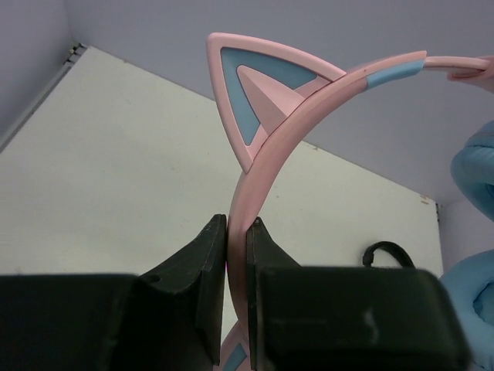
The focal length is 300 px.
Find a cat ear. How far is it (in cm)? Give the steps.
Location: (255, 85)
Edge pixels: (209, 36), (288, 115)
Span in the image = sqrt((288 - 209)**2 + (115 - 36)**2) = 112 px
Physical span ~ 4.5 cm
Distance = focal length * physical span / span in the image = 300 * 4.5 / 112 = 12.1 cm
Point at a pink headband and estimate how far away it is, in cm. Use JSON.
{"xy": [262, 178], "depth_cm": 12.2}
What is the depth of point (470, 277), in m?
0.172
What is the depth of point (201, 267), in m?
0.084
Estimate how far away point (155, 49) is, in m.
0.715
